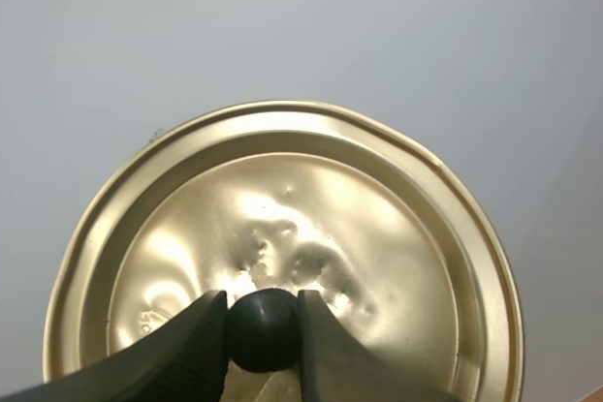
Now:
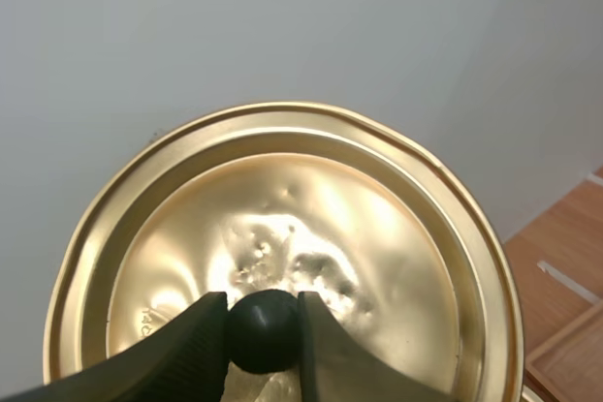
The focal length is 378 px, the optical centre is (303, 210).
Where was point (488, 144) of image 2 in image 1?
[566, 284]
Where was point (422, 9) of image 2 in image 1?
[493, 171]
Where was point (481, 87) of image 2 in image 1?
[553, 233]
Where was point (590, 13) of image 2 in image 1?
out of view
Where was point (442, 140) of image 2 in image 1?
[517, 278]
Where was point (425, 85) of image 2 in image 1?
[498, 230]
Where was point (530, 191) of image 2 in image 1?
out of view
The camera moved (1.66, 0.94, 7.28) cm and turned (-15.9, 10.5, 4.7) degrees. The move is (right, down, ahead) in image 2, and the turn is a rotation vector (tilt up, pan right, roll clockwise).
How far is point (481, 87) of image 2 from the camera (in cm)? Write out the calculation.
Same point in image 1: (553, 233)
Lens distortion: small
Without the rotation = (553, 233) rotated by (15.9, -10.5, -4.7) degrees = (465, 113)
Parallax in y = 113 − 87 = 26 px
Pixels from centre = 113 − 210 = -97 px
Depth = (focal length × move down − pixels from centre × move ahead) ÷ parallax = (378 × 0.94 − (-97) × 7.28) ÷ 26 = (355.32 − (-706.16)) ÷ 26 = 1061.48 ÷ 26 = 40.8 cm
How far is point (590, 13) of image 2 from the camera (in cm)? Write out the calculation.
Same point in image 1: out of view, so can't triangulate
Depth by eye ≈ 40.9 cm
